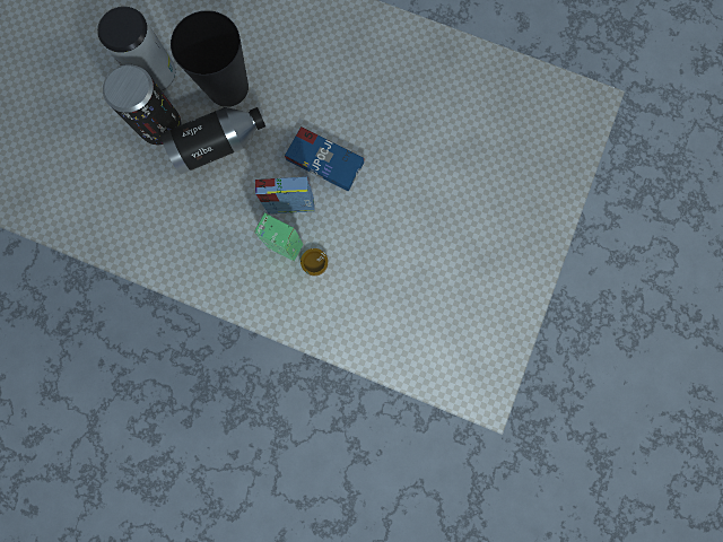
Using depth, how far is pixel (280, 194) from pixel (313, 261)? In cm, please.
12.2cm.
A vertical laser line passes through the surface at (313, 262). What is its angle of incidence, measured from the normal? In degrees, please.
1°.
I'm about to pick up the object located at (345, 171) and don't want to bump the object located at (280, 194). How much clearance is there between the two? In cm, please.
3.3cm.
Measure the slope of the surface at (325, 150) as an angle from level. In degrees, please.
0°.
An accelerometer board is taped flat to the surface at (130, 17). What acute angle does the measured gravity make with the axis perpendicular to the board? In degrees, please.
1°.
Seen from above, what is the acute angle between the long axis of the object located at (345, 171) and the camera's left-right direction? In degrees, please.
28°.
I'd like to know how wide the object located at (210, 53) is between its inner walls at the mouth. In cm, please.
8.9cm.
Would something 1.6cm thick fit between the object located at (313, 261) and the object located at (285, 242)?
No.
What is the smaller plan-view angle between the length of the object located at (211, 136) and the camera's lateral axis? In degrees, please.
24°.
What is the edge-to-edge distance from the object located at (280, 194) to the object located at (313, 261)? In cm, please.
5.8cm.
